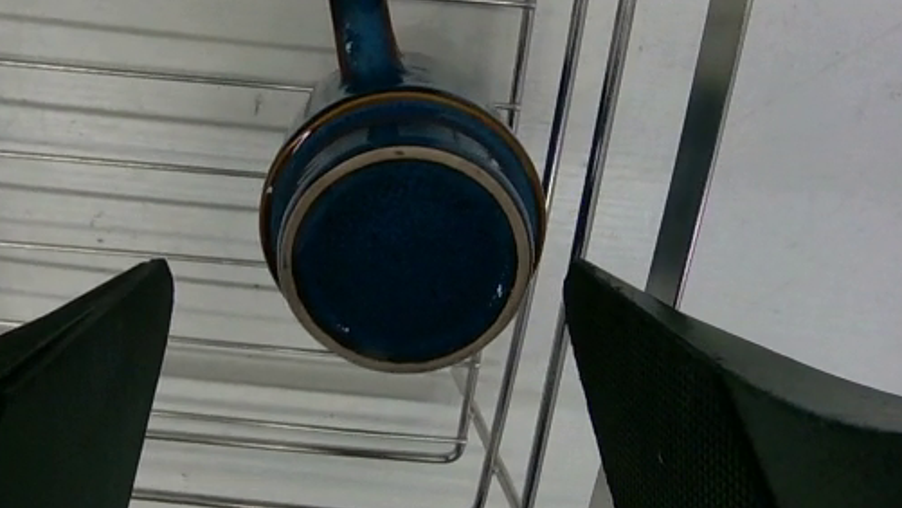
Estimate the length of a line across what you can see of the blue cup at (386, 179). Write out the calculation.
Physical size ≈ 5.5 cm
Endpoints: (272, 273), (478, 104)
Apparent size = √((478 − 272)² + (273 − 104)²) = 266 px
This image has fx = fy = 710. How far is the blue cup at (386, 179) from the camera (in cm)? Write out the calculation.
Distance = focal length × physical size ÷ apparent size = 710 × 5.5 ÷ 266 = 14.7 cm
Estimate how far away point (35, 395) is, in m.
0.091
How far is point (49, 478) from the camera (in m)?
0.095
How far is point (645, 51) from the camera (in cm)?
23.0
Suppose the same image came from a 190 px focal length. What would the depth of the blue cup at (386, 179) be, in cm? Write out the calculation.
Distance = focal length × physical size ÷ apparent size = 190 × 5.5 ÷ 266 = 3.9 cm
